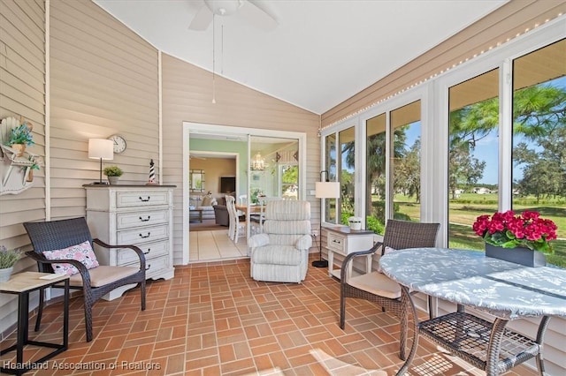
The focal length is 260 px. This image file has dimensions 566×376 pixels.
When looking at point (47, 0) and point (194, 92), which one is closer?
point (47, 0)

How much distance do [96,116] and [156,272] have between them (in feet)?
7.15

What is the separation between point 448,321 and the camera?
1.77 meters

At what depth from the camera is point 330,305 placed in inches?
114

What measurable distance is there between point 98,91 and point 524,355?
15.5ft

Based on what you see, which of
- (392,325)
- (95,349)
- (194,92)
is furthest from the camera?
(194,92)

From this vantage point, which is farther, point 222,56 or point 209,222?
point 209,222

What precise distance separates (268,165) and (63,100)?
10.8 feet

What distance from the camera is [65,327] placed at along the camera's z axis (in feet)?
6.82

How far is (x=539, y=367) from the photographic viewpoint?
1.60m

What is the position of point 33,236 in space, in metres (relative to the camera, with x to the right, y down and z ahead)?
(-2.32, 0.45, 2.43)

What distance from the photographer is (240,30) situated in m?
3.24

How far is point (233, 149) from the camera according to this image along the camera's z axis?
9.15 meters

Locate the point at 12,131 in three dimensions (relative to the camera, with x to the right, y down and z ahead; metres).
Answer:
(-2.38, -0.49, 2.30)

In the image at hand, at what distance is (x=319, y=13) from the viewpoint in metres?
2.67

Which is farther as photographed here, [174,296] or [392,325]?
[174,296]

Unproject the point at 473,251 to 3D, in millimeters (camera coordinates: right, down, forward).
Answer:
(1524, 513, 2090)

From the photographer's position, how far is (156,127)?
163 inches

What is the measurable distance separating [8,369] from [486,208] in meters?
3.93

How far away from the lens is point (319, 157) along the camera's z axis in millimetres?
5281

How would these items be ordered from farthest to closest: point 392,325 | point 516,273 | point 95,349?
point 392,325 → point 95,349 → point 516,273

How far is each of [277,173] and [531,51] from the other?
413 cm

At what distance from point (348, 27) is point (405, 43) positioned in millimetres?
647
